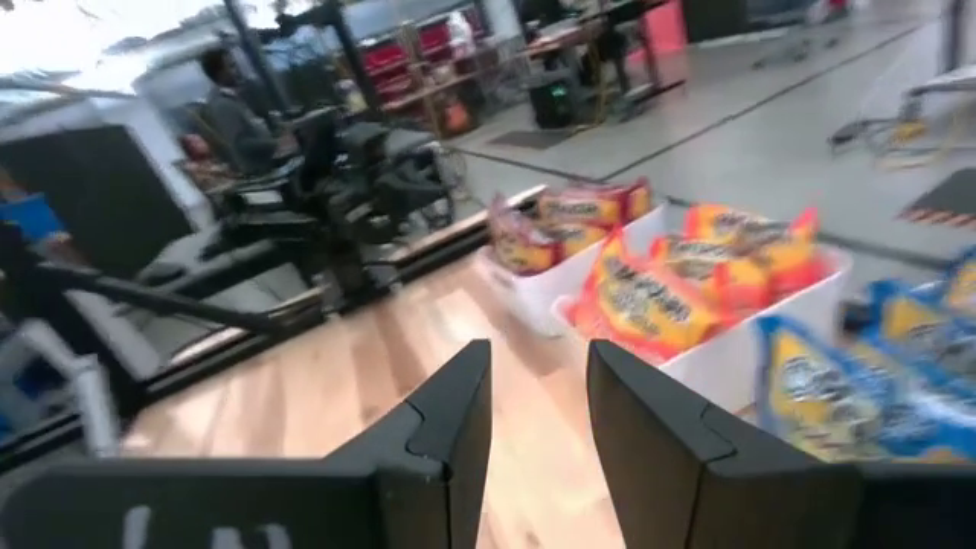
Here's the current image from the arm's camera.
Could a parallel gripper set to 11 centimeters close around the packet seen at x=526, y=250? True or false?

true

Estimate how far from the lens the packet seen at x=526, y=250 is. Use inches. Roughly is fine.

20 inches

